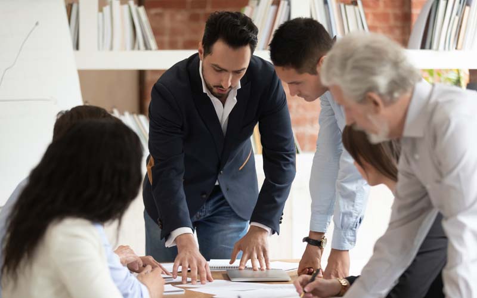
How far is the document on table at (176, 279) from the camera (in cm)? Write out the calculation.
Edge pixels: (162, 278), (190, 280)
Physical size ≈ 9.7 cm
Size in the image = √((190 - 162)² + (280 - 278)²) = 28 px
Focal length ≈ 990 px
Depth = focal length · physical size / size in the image = 990 · 9.7 / 28 = 343.0 cm
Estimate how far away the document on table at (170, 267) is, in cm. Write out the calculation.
Edge pixels: (164, 268), (181, 267)
Physical size ≈ 6.3 cm
Size in the image = √((181 - 164)² + (268 - 267)²) = 17 px
Depth = focal length · physical size / size in the image = 990 · 6.3 / 17 = 366.9 cm
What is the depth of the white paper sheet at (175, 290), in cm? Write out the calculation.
Edge pixels: (163, 291), (185, 290)
Physical size ≈ 7.0 cm
Size in the image = √((185 - 163)² + (291 - 290)²) = 22 px
Depth = focal length · physical size / size in the image = 990 · 7.0 / 22 = 315.0 cm
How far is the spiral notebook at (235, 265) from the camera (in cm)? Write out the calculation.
Edge pixels: (208, 265), (251, 264)
Physical size ≈ 15.2 cm
Size in the image = √((251 - 208)² + (265 - 264)²) = 43 px
Depth = focal length · physical size / size in the image = 990 · 15.2 / 43 = 350.0 cm
